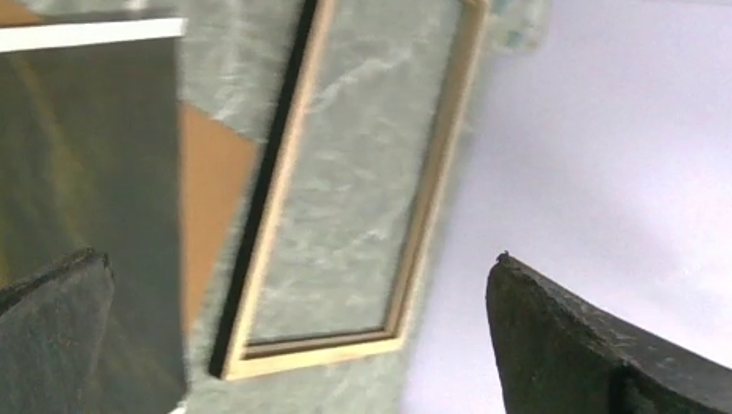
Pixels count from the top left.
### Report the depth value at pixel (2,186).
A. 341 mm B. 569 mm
A

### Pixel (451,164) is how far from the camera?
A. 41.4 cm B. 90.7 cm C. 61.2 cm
B

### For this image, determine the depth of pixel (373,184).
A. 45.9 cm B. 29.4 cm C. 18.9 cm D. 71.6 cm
D

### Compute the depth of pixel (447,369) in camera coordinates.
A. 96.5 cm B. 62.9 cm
A

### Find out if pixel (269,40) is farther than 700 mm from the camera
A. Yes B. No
B

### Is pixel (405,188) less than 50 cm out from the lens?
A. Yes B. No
B

